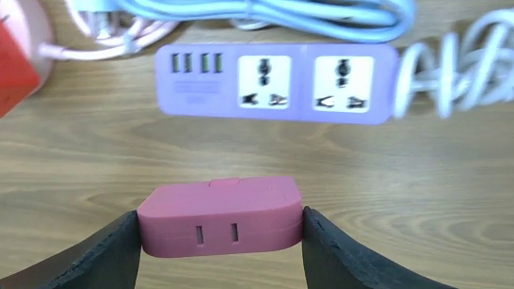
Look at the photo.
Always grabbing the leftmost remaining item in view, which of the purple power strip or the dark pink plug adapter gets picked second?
the purple power strip
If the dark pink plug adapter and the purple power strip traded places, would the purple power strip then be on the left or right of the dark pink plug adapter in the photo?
left
